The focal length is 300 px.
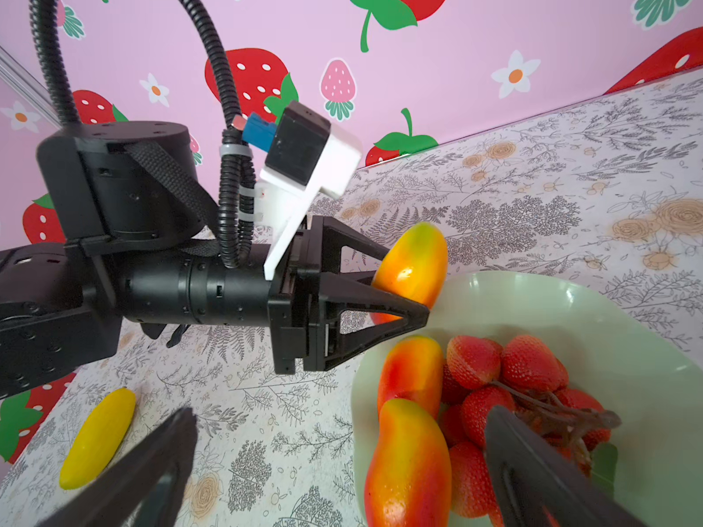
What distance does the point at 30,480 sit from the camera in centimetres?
48.0

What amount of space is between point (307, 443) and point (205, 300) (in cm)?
22.1

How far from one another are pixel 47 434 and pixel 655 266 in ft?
3.034

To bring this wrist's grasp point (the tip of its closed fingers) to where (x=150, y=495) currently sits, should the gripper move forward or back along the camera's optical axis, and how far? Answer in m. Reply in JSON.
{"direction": "back", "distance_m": 0.018}

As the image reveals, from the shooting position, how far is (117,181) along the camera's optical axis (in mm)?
142

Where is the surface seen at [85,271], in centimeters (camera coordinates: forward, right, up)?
(15.0, -14.0, -0.4)

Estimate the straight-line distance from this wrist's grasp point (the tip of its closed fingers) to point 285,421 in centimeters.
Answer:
28.8

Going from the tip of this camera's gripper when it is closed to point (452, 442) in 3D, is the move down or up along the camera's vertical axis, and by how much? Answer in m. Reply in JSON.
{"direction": "down", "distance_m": 0.076}

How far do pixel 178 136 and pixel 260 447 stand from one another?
0.320 meters

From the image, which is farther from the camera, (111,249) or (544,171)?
(544,171)

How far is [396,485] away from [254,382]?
274 millimetres

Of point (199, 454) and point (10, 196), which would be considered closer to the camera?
point (199, 454)

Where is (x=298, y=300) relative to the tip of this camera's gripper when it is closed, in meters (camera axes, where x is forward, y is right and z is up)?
(0.071, -0.025, 0.029)

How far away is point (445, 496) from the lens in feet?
0.582

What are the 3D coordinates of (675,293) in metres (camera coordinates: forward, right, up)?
(0.259, 0.272, -0.023)

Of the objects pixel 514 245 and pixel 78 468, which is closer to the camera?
pixel 514 245

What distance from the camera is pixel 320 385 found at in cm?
35.2

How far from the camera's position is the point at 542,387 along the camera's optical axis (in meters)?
0.202

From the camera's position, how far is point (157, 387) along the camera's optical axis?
1.568 ft

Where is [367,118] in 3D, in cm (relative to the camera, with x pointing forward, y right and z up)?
(55.4, 3.0, 25.7)

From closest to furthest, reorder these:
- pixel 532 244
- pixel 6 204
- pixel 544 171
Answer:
pixel 532 244
pixel 544 171
pixel 6 204

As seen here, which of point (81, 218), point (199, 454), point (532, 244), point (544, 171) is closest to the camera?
point (81, 218)

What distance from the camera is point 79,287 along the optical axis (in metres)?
0.153

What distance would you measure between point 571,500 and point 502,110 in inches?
22.02

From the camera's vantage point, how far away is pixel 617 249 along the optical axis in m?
0.300

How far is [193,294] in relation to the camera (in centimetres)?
16.9

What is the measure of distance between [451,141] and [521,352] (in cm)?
43.9
